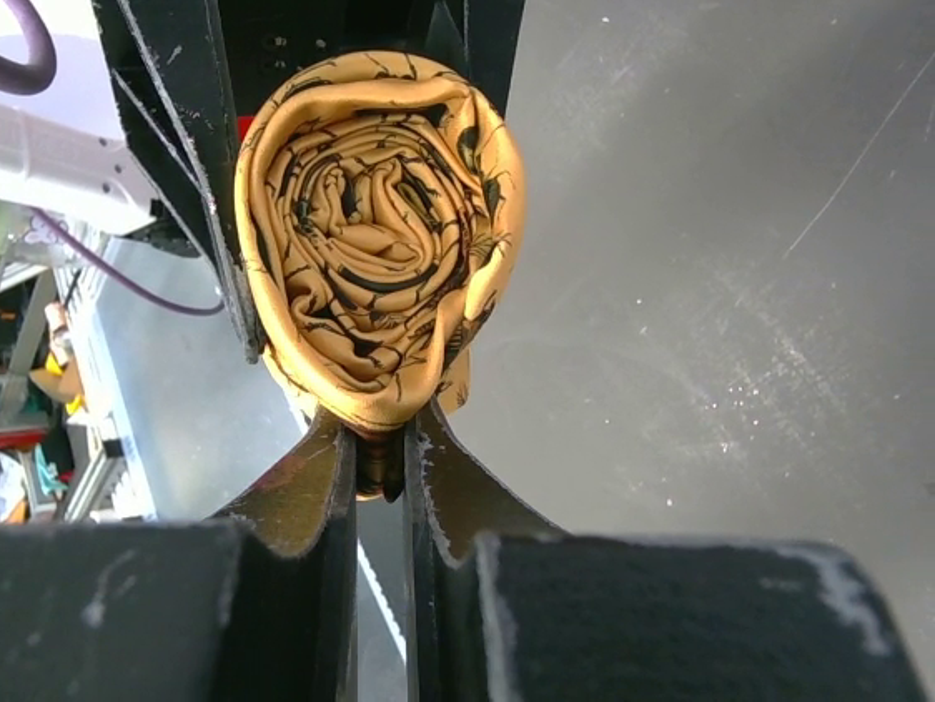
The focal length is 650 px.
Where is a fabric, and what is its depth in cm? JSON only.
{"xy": [380, 190], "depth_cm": 13.3}
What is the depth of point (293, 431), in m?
0.611
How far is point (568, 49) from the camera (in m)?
0.405
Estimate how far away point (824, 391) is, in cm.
30.3
